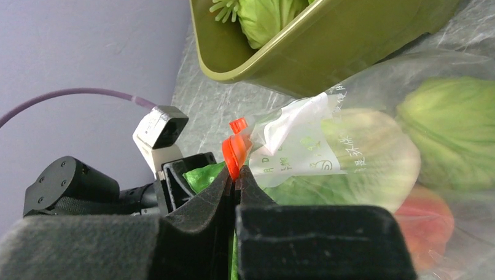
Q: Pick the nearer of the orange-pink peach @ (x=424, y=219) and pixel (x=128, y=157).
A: The orange-pink peach @ (x=424, y=219)
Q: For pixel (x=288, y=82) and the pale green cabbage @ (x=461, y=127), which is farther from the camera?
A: Pixel (x=288, y=82)
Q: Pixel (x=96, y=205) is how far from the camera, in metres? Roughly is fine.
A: ~0.27 m
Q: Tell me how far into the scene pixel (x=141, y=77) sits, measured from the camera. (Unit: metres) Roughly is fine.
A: ~0.67 m
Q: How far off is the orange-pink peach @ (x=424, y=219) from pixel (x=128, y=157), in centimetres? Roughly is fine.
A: ~64 cm
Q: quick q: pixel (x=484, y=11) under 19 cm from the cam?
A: No
